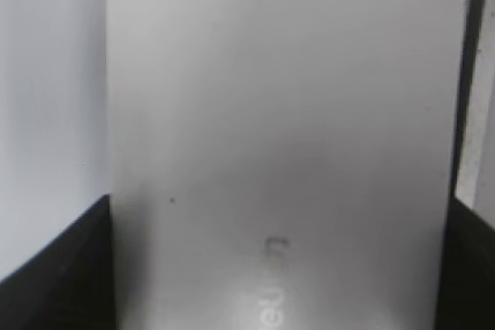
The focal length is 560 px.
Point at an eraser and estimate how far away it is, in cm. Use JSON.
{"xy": [276, 87], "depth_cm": 9.9}
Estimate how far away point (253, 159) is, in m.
0.101
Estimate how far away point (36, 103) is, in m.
0.140
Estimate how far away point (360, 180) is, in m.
0.101
